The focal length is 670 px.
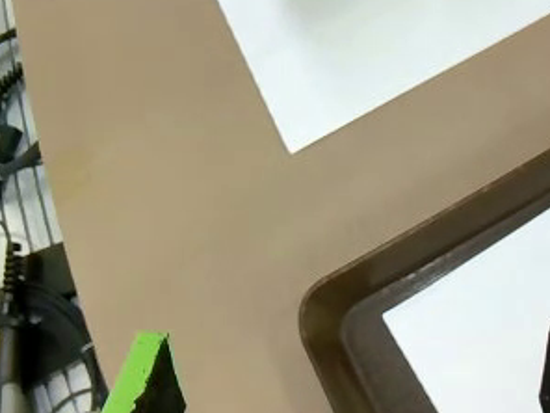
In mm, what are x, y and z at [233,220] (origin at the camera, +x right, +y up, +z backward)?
(-32, -11, -508)

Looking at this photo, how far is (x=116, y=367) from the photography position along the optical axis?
19.89 inches

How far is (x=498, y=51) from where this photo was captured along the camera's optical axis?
0.47 metres

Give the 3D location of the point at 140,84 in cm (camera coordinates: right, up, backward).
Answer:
(-12.1, 10.6, -58.2)

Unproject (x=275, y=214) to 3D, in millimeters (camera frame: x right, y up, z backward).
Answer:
(1, -6, -497)

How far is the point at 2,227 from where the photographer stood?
77.6 cm

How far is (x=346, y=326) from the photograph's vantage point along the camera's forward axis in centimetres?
44.5

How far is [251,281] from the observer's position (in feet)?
1.60

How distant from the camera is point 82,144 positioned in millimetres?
584

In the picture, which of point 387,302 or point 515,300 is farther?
point 387,302

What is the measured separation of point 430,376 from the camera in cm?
41.6

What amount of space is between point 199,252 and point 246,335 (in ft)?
0.25

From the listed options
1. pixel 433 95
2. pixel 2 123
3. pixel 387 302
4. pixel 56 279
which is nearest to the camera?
pixel 387 302

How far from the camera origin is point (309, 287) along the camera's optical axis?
0.47 meters

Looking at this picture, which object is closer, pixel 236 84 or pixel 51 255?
pixel 236 84

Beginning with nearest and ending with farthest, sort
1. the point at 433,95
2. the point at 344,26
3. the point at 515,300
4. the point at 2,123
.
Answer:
the point at 515,300
the point at 433,95
the point at 344,26
the point at 2,123

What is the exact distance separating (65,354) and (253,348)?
30.1cm

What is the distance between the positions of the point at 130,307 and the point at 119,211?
0.271 feet

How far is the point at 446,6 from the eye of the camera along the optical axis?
1.641 ft

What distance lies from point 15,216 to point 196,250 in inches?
14.47

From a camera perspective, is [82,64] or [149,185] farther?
[82,64]

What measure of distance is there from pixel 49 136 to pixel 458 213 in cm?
38.0

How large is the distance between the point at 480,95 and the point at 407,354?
0.19 metres
